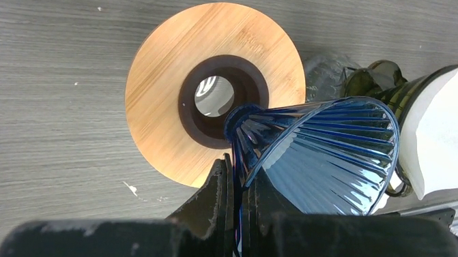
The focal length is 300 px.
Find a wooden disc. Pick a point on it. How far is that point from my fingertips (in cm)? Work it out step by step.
Where the fingertips would meet: at (239, 165), depth ~ 14.9 cm
Wooden disc: at (220, 39), depth ~ 17.0 cm
Ahead = object depth - fingertip depth = 17.0 - 14.9 = 2.1 cm
Right of the fingertips ~ -1.1 cm
Down from the fingertips ~ -7.0 cm
Distance = sqrt(ahead**2 + right**2 + down**2) = sqrt(2.1**2 + (-1.1)**2 + (-7.0)**2) = 7.4 cm
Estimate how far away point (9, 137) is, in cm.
26.8
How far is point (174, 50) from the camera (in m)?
0.163
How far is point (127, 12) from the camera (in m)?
0.277
